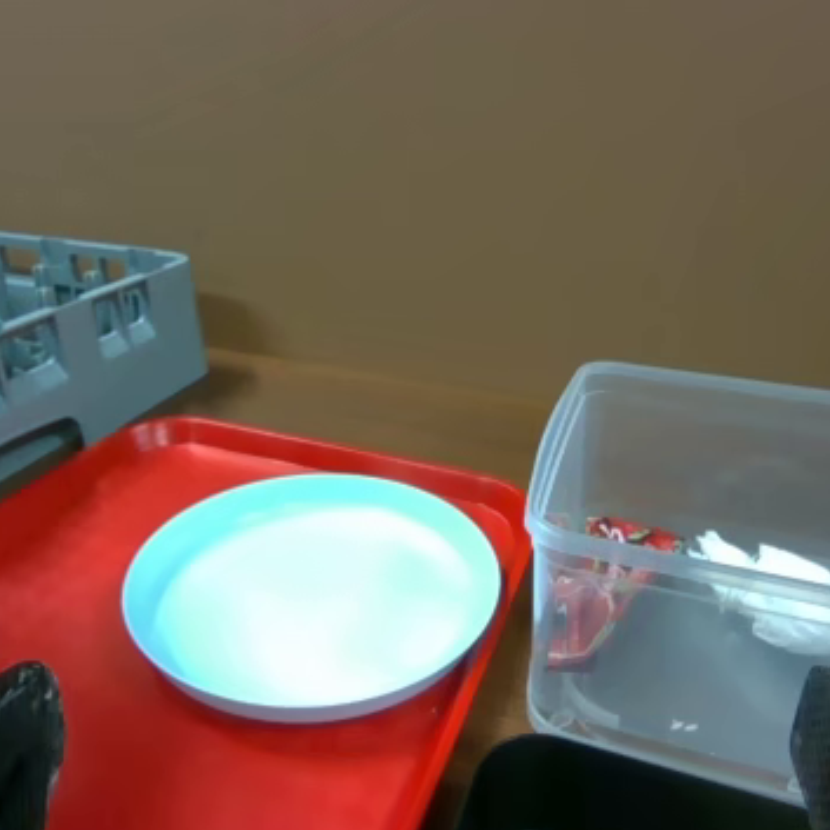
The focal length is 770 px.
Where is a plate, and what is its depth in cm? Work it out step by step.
Position in the image: (311, 588)
Edges: (123, 598), (497, 598)
Span in the image = 497 - 123 = 374 px
True span ≈ 18.1 cm
Depth = focal length * true span / span in the image = 770 * 18.1 / 374 = 37.3 cm
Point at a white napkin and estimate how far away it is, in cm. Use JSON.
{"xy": [814, 631], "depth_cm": 25.6}
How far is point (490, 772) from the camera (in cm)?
26.0
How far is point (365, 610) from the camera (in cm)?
38.1
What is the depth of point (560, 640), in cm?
31.0
